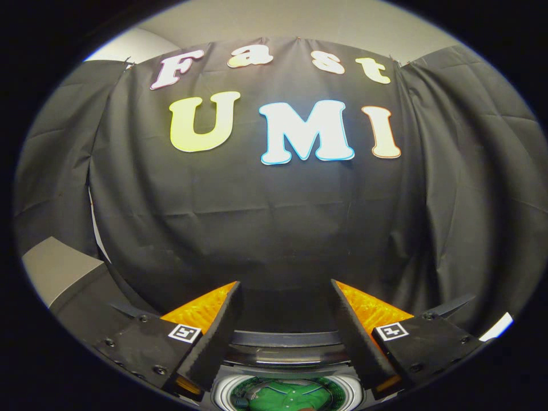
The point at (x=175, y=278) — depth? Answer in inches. 28.8 inches
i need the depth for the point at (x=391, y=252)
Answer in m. 0.759 meters
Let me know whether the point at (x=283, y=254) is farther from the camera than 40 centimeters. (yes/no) yes
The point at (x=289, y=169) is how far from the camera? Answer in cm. 72.2 centimeters
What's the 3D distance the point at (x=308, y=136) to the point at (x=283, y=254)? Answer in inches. 22.1 inches
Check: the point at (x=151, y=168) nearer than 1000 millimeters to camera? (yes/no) yes
